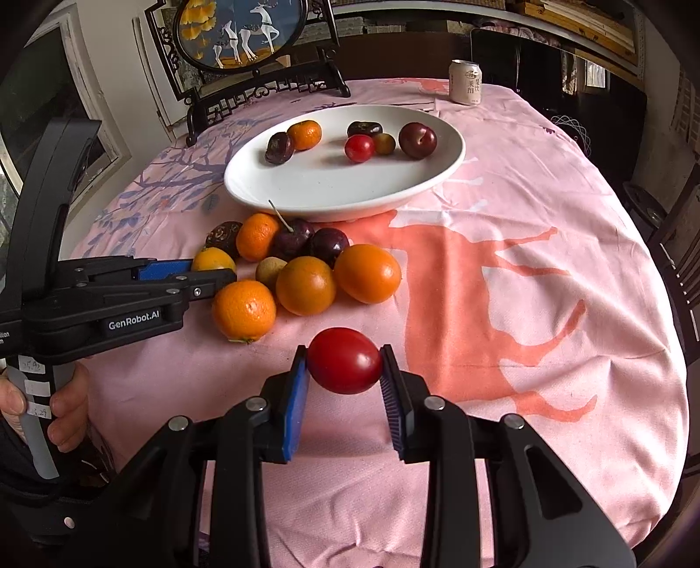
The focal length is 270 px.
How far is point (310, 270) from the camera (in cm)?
15.7
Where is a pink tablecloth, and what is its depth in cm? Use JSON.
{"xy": [503, 271], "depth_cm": 16.5}
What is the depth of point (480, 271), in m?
0.169
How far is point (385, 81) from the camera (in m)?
0.544
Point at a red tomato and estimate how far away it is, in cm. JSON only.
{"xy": [344, 361], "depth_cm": 10.2}
